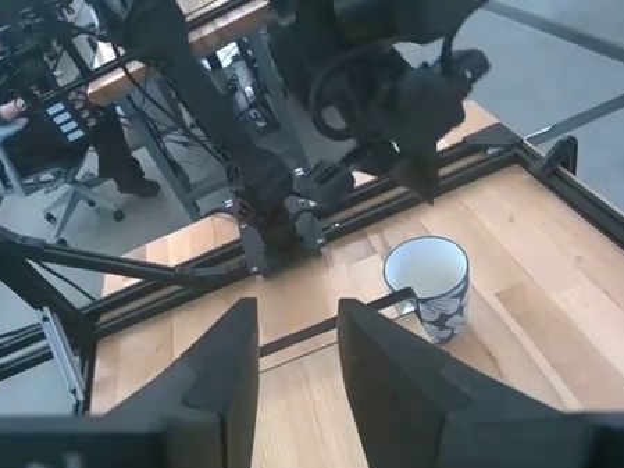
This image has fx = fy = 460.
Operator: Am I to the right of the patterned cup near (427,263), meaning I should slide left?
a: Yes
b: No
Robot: b
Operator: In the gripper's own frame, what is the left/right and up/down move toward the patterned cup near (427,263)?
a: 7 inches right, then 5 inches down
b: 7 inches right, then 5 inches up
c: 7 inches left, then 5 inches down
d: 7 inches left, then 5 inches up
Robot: a
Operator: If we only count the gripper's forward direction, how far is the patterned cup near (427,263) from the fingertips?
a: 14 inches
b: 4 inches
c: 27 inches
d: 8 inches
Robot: a
